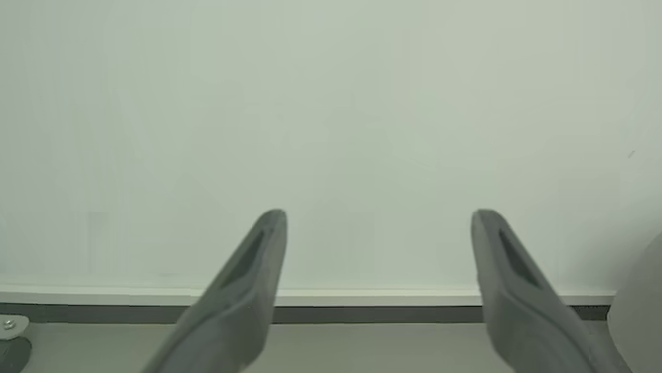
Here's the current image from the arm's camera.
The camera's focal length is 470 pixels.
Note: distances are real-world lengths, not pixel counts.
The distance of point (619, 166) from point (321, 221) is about 467 mm.
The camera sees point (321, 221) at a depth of 694 mm.
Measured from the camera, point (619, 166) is 672 mm away.
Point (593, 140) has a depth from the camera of 650 mm.
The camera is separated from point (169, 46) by 577 mm.
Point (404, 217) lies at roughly 699 mm from the camera.
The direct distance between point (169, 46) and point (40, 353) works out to 491 mm.
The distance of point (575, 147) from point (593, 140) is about 28 mm.
